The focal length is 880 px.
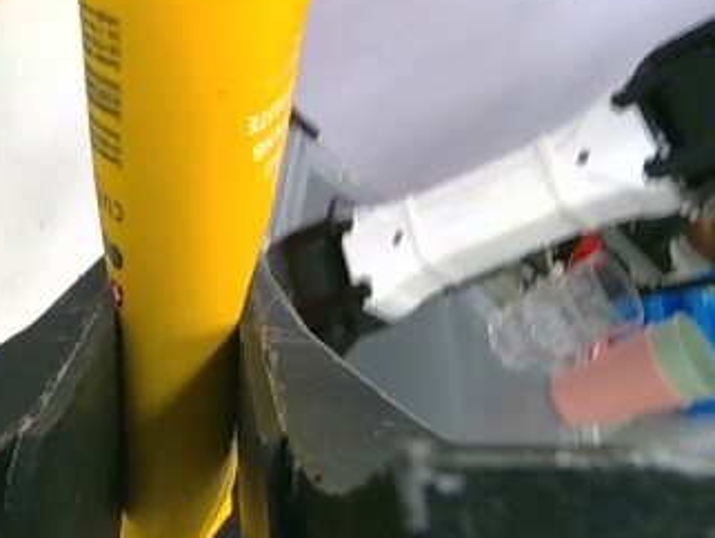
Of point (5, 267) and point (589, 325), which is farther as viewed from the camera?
point (589, 325)

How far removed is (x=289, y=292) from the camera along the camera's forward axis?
0.588 metres

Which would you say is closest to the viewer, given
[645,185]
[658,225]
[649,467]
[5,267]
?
[649,467]

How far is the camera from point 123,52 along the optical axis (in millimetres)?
91

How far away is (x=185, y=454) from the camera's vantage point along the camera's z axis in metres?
0.125

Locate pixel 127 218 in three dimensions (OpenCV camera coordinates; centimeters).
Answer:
(-2.8, -0.6, 10.3)

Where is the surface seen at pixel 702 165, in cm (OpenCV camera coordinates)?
(18.0, -5.6, 49.1)

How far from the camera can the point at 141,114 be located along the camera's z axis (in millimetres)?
94

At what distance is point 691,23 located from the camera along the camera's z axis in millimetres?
789

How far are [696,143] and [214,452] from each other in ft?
1.404

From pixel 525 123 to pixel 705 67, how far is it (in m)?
0.392

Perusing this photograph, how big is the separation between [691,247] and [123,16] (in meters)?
1.716

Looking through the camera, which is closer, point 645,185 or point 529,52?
point 645,185

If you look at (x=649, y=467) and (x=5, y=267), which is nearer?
(x=649, y=467)

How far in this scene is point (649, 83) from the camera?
1.659 ft

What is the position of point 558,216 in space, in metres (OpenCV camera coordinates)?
(0.115, -0.032, 0.534)

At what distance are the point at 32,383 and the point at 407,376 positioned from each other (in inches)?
30.45

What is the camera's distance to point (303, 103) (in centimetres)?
87.5

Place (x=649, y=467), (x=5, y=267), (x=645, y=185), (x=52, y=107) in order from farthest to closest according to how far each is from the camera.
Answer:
1. (x=52, y=107)
2. (x=5, y=267)
3. (x=645, y=185)
4. (x=649, y=467)

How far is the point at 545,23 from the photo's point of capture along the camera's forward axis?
2.603 ft

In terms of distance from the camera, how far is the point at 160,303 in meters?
0.109

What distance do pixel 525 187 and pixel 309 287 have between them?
0.492 ft

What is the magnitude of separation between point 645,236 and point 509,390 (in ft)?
2.430
